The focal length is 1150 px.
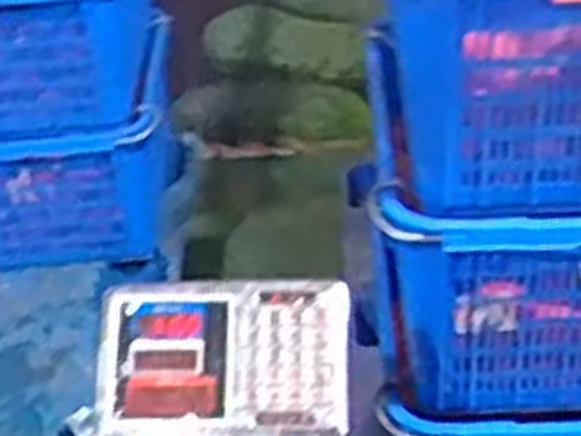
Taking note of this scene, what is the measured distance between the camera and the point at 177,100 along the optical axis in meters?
2.711

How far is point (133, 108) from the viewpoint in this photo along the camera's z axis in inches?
87.20

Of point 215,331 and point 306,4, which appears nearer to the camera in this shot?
point 215,331

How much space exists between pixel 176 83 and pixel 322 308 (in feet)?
5.242

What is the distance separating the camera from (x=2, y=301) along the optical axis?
234.6 cm

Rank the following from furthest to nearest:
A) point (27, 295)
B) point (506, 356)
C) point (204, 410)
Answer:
point (27, 295)
point (506, 356)
point (204, 410)

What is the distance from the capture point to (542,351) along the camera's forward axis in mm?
1370

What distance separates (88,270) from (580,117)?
4.631 ft

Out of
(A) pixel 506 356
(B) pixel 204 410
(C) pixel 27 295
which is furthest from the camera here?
(C) pixel 27 295

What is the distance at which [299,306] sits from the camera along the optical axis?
3.828 feet

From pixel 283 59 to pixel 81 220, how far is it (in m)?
0.598

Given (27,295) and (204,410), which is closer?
(204,410)

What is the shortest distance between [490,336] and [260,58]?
1415 millimetres

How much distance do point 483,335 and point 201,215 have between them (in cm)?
142.1

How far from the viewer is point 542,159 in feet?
3.975

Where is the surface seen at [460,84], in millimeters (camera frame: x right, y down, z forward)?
(176, -138, 1188)

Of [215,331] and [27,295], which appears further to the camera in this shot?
[27,295]

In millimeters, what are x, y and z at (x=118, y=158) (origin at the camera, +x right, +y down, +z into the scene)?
(-334, -116, 2250)

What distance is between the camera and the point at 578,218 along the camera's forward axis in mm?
1245

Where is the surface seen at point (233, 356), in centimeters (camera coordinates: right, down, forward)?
(-5.8, 14.1, 116.4)

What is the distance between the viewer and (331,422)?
43.95 inches

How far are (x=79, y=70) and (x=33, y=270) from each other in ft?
1.566

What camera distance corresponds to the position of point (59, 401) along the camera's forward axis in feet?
6.809
